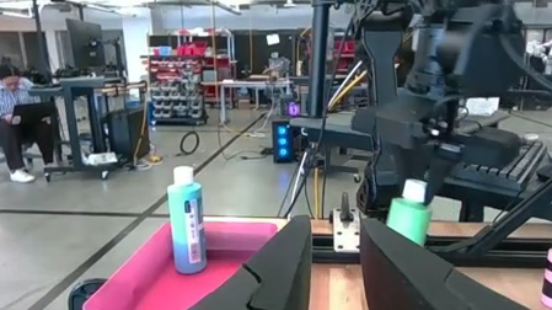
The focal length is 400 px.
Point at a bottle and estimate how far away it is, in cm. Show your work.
Pixel: (186, 201)
Edge pixels: (182, 166), (191, 274)
Size in pixels = √((191 - 182)² + (274 - 166)²) = 108 px
Real size ≈ 16.8 cm
Depth = focal length × real size / size in pixels = 400 × 16.8 / 108 = 62.2 cm
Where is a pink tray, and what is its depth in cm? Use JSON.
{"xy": [146, 289], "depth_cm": 56.2}
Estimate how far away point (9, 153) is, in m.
3.581
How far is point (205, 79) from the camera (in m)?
5.575
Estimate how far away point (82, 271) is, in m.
2.203
